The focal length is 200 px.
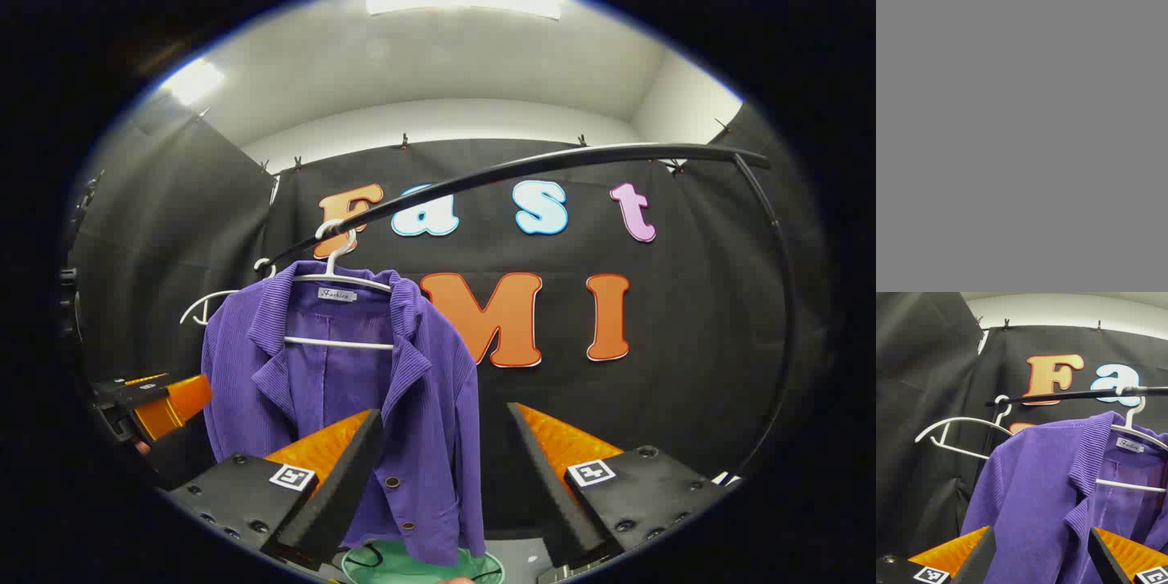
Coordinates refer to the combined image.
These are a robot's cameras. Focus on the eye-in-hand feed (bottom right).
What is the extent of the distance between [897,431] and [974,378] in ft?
1.787

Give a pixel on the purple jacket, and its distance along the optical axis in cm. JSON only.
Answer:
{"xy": [1046, 507], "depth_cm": 23.3}

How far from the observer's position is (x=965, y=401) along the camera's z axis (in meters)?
0.967

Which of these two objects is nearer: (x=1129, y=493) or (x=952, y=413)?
(x=1129, y=493)

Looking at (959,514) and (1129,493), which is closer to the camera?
(1129,493)

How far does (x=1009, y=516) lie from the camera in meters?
0.234

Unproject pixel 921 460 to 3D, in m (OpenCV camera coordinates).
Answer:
(-0.404, 0.100, 0.713)

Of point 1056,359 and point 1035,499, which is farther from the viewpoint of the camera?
point 1056,359

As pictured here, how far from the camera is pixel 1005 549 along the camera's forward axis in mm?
220

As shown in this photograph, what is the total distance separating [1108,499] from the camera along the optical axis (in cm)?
27.3

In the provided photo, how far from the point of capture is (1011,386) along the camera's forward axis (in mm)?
893

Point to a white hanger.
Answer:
(1144, 436)

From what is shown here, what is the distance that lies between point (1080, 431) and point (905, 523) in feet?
2.435

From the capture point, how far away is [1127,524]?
0.878 feet

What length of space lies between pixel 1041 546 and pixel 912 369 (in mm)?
749

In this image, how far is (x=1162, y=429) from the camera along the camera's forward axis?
0.610m

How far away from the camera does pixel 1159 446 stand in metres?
0.270

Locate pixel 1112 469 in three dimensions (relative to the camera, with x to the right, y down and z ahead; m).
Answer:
(0.140, 0.057, 0.283)

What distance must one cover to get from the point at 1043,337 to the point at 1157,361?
0.607 m
